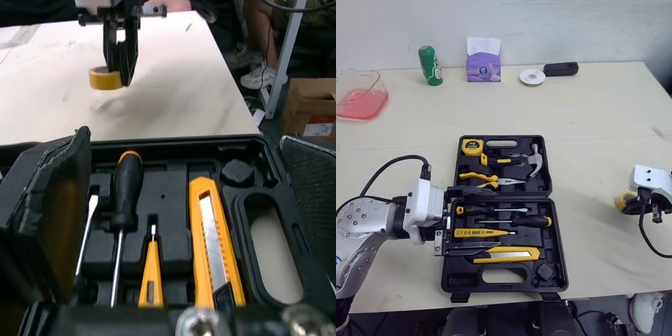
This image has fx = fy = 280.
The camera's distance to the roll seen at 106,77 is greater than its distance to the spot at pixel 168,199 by 9 cm.
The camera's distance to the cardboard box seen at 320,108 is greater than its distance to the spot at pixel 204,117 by 84 cm.
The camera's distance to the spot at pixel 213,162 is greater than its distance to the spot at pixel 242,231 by 7 cm.
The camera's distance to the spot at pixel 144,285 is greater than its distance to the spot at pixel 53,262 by 12 cm.
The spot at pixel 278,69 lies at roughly 133 cm from the camera.
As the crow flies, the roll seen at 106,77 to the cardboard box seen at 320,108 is 114 cm.
